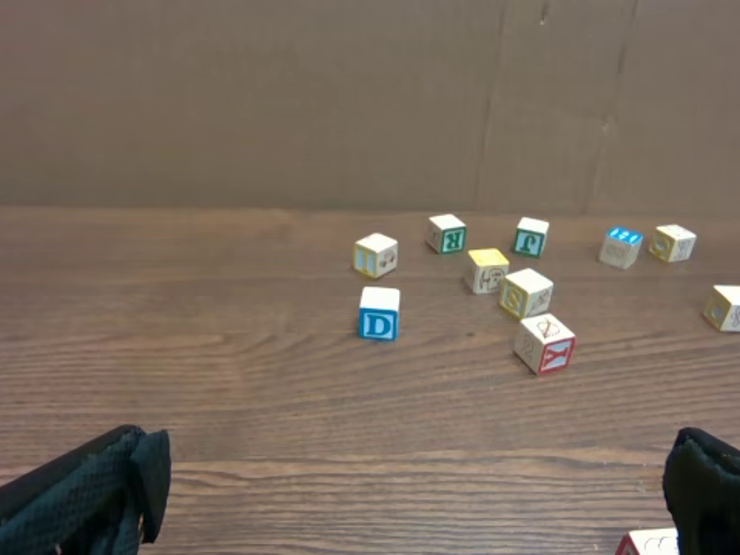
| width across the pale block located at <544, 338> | 1.8 in |
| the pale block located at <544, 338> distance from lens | 14.1 in |
